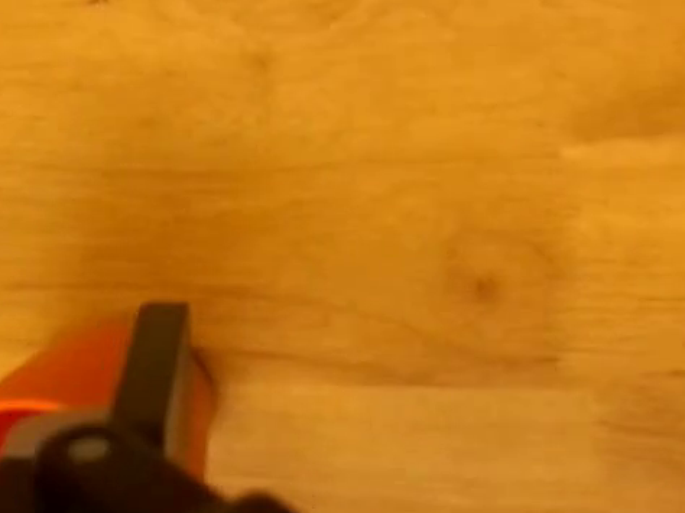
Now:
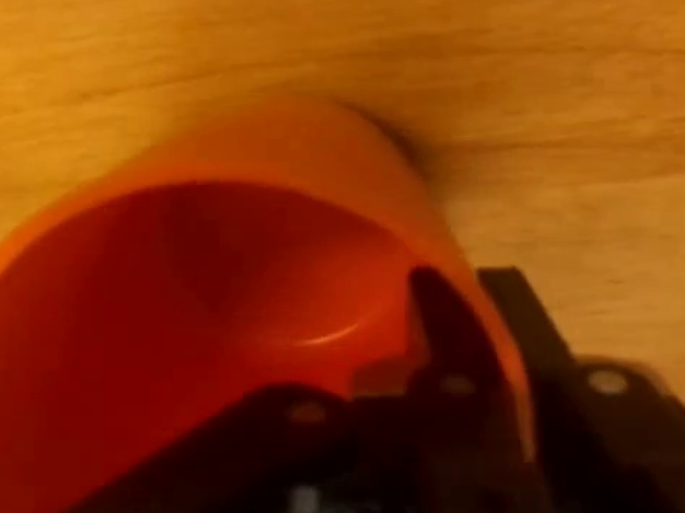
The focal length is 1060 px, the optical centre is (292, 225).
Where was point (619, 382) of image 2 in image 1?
on the gripper
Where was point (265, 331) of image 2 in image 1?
hidden
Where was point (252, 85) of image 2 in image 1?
[128, 297]
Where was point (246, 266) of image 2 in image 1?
hidden
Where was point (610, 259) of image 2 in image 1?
[333, 431]
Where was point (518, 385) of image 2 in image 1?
on the gripper
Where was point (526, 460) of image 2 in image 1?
on the gripper
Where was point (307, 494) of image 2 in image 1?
on the gripper
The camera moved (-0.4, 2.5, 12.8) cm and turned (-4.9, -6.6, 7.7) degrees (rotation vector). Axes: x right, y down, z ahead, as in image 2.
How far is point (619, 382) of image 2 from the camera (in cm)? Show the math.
Same point in image 1: it moves with the camera, so can't triangulate
Depth ≈ 12.8 cm
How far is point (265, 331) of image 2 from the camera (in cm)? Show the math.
Same point in image 1: hidden, so can't triangulate
Depth ≈ 22.1 cm
